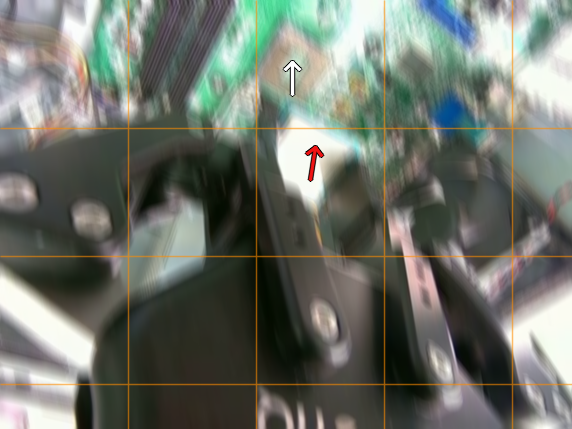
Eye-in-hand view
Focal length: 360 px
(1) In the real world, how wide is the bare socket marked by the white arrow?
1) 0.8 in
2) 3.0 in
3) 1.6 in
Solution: 3
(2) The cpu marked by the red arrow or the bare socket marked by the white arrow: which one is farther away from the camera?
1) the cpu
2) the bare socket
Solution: 2
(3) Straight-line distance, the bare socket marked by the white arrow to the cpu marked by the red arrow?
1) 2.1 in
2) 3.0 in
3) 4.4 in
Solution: 3
